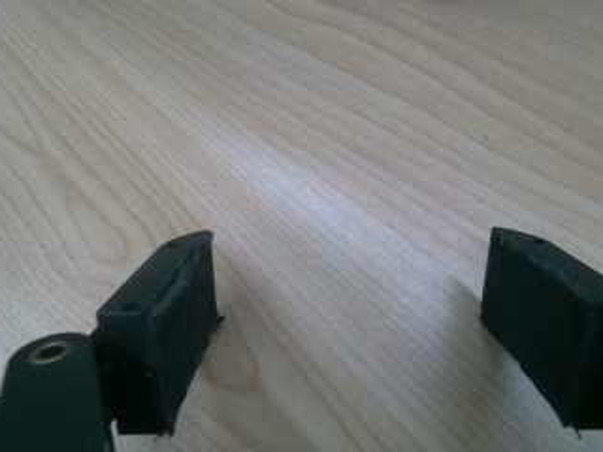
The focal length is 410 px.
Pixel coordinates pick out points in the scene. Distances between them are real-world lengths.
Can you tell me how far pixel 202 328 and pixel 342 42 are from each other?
125 mm

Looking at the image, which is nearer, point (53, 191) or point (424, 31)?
point (53, 191)

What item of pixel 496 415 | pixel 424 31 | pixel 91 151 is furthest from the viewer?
pixel 424 31

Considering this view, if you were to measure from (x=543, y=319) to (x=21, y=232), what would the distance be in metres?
0.13

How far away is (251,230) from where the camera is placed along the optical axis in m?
0.12

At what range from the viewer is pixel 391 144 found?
0.436 feet

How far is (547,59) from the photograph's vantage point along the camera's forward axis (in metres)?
0.15

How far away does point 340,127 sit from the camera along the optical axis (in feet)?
0.45

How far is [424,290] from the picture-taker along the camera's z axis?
4.22 inches

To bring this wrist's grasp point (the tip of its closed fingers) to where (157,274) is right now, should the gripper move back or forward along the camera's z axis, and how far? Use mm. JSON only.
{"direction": "back", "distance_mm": 40}

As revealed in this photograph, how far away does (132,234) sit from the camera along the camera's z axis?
0.12 m

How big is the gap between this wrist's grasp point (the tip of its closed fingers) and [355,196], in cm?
1.9

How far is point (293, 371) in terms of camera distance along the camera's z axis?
0.10 metres

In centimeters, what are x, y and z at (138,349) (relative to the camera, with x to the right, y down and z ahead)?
(-2.4, 1.8, 6.1)

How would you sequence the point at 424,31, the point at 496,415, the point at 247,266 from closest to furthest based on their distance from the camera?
the point at 496,415, the point at 247,266, the point at 424,31

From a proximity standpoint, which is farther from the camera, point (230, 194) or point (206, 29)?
point (206, 29)

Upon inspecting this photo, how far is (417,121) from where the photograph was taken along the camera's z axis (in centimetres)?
13.8

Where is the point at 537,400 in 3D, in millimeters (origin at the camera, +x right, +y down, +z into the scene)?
(55, 40, 92)

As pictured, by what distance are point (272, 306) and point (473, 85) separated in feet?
0.35

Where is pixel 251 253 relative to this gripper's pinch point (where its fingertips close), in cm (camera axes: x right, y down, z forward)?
(-2.6, 0.1, 0.2)

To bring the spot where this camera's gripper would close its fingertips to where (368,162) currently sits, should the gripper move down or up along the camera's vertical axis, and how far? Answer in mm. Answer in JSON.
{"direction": "up", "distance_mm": 27}

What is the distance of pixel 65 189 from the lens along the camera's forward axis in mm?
128

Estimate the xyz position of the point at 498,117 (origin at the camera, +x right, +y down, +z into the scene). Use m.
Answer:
(0.067, -0.037, 0.137)

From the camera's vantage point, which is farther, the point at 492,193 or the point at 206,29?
the point at 206,29

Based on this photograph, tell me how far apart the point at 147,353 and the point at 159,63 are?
0.423ft

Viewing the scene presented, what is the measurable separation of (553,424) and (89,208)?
5.29 inches

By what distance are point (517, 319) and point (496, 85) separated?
10.1cm
